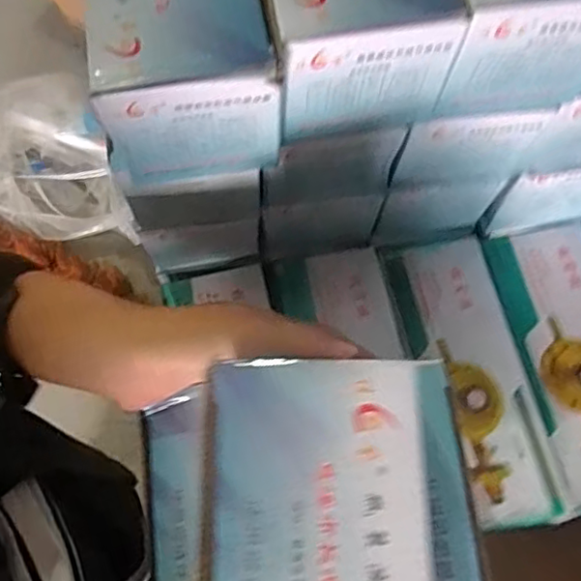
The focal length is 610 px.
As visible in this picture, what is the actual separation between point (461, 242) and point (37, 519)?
344 millimetres

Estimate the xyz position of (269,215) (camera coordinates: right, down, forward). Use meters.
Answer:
(-0.015, -0.049, 0.385)

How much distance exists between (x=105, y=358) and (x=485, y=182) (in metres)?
0.255

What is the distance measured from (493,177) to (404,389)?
8.16 inches

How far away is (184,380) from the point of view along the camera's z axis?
0.298m

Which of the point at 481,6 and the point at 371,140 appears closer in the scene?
the point at 481,6

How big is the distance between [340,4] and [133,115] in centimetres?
9.4

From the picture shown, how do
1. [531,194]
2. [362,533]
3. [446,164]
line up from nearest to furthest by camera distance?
[362,533], [446,164], [531,194]

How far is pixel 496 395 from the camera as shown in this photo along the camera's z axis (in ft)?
1.387

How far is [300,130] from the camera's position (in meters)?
0.292

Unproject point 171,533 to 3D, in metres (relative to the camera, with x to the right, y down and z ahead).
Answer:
(-0.059, 0.115, 0.309)

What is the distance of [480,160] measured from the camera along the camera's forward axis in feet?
1.184

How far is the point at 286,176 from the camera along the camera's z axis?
0.337 metres

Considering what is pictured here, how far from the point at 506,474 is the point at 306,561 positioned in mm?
225

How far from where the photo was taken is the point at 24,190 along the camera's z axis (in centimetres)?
143.1

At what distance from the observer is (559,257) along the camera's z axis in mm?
457

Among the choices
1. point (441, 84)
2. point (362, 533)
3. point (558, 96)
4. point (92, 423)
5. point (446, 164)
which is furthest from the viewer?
point (92, 423)

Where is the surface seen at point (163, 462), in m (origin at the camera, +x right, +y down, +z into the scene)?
(-0.064, 0.083, 0.310)

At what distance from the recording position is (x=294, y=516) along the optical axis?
226 millimetres

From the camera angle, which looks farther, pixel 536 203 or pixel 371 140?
pixel 536 203

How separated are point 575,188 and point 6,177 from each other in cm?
132.6

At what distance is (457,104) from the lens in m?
0.298
